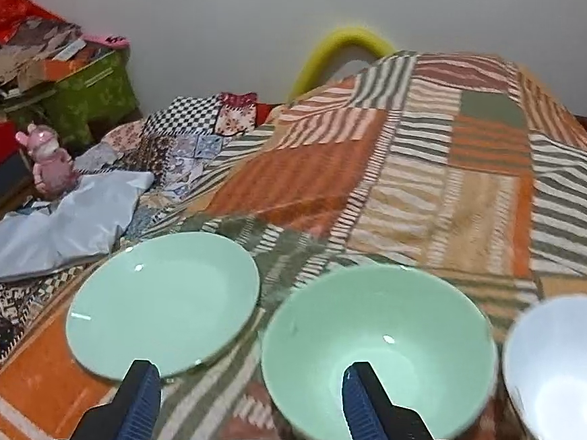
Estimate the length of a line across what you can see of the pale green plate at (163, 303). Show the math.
Real span ≈ 18.4 cm
Opposite edges: (68, 348), (256, 266)
Apparent span = √((256 - 68)² + (348 - 266)²) = 205 px
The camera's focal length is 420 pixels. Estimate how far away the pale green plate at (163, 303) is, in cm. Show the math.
Distance = focal length × real span / apparent span = 420 × 18.4 / 205 = 37.7 cm
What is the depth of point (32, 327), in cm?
38.8
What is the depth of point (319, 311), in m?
0.289
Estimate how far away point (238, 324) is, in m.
0.329
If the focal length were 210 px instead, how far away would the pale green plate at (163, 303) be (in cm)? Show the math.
Distance = focal length × real span / apparent span = 210 × 18.4 / 205 = 18.8 cm
